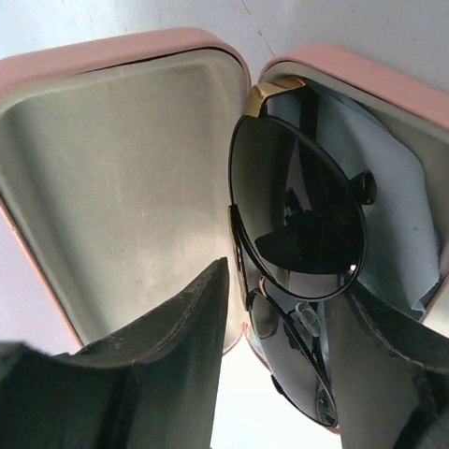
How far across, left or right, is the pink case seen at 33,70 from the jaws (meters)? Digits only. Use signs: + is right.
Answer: -0.049
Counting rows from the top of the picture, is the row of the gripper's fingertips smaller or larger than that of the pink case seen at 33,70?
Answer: larger
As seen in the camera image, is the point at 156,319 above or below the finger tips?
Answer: below
